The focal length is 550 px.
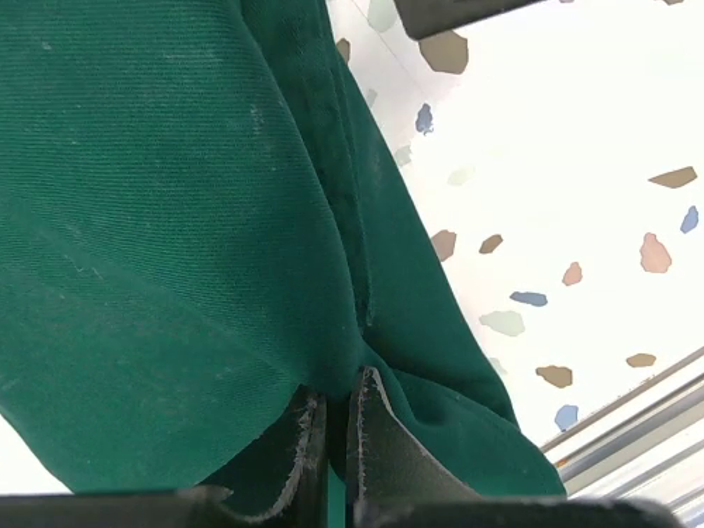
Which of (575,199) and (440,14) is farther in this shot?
(575,199)

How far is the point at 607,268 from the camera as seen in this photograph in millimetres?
221

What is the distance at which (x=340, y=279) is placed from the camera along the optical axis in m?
0.13

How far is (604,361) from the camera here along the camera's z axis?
0.24 meters

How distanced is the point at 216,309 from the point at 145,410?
0.07 m

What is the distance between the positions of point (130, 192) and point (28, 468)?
0.21 meters

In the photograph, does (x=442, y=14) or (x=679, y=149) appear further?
(x=679, y=149)

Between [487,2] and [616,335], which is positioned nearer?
[487,2]

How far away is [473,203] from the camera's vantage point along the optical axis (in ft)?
0.69

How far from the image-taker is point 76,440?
0.627ft

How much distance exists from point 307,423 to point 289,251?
0.04 meters

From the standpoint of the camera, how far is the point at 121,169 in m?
0.13

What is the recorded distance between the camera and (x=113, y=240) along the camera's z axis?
0.441 feet

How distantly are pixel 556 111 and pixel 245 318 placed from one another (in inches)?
5.46

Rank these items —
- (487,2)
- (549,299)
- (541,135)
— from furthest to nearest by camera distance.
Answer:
1. (549,299)
2. (541,135)
3. (487,2)

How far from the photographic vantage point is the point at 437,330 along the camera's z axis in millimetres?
196

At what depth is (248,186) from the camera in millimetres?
117

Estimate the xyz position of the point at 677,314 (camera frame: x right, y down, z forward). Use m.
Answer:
(0.142, 0.022, 0.230)

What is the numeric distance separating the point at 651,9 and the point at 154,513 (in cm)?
21.2

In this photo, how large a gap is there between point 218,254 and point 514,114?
4.98 inches

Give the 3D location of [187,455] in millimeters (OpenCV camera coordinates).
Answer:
(-54, 63, 179)

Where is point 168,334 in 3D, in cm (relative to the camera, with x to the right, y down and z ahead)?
(-5.2, 2.0, 15.8)

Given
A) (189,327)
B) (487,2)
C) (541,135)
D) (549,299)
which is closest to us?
(487,2)
